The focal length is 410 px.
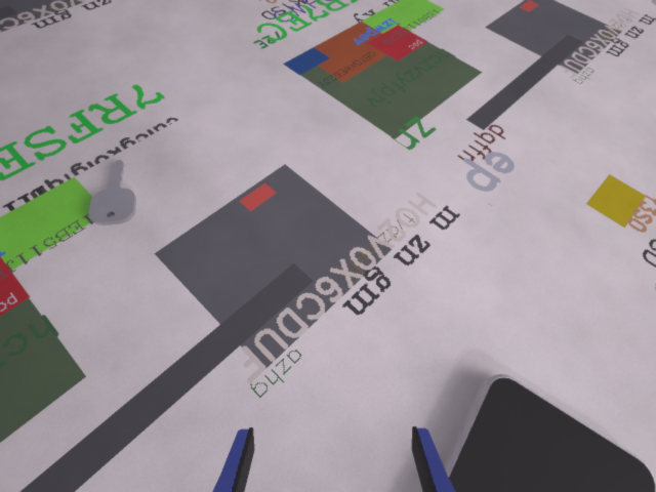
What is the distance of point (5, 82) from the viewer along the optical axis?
27.3cm

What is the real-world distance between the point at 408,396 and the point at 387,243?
81 millimetres

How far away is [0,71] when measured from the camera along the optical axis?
0.28m

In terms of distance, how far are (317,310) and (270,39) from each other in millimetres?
230

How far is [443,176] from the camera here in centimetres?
25.3

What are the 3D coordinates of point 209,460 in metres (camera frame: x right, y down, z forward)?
(-0.048, 0.086, 0.163)

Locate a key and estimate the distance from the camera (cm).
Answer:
(113, 200), 22.4 cm

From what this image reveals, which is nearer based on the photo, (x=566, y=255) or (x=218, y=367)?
(x=218, y=367)

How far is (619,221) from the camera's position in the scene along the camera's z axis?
0.24m

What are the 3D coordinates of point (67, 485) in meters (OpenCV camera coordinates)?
(-0.100, 0.092, 0.156)

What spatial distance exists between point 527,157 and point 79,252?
0.27 metres

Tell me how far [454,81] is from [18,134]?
0.969 feet

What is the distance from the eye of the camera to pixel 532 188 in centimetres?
25.2

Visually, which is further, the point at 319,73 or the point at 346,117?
the point at 319,73

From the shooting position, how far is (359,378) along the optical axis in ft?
0.60

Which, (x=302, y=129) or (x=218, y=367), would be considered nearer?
(x=218, y=367)

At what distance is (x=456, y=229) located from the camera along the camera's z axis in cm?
23.2

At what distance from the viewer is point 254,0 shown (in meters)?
0.35
